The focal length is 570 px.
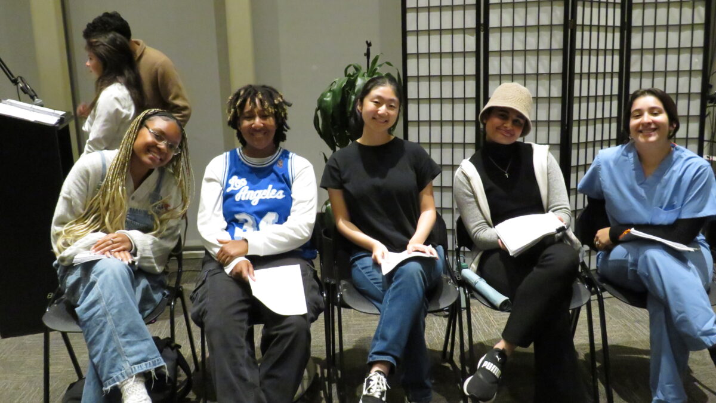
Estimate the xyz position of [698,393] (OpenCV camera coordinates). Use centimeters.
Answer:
(142, 80, 238)

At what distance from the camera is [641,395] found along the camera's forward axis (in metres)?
2.39

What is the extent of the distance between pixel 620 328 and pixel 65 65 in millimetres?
3855

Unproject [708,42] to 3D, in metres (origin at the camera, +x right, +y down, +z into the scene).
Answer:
(2.06, -0.93, 3.35)

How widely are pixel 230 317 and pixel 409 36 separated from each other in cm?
218

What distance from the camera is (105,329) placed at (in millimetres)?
1979

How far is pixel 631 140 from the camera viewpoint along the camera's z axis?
96.5 inches

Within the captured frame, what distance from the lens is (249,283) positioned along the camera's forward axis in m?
2.17

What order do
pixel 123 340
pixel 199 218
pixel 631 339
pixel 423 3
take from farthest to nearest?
pixel 423 3 > pixel 631 339 > pixel 199 218 > pixel 123 340

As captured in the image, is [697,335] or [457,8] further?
[457,8]

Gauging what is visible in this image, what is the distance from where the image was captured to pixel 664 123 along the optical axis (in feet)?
7.54

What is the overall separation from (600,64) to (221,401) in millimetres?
2888

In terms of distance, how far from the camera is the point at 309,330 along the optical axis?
2.12 metres

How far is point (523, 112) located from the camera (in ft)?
7.75

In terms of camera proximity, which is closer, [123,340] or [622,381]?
[123,340]

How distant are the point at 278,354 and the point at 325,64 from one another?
2.64 meters

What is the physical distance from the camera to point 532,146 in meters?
2.50

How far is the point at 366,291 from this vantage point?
229 cm

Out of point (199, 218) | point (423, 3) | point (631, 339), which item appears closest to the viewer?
point (199, 218)

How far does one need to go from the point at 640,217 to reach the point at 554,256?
1.49 feet

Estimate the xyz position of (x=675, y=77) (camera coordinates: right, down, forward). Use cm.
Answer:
(194, -76, 349)

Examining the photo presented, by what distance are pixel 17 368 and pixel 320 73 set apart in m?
2.66
